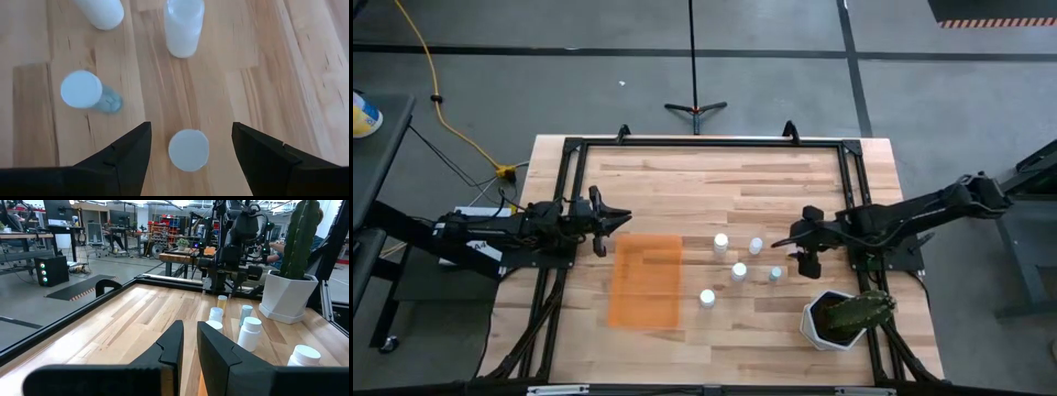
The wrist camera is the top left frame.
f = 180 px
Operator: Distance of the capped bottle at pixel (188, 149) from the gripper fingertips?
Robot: 14 mm
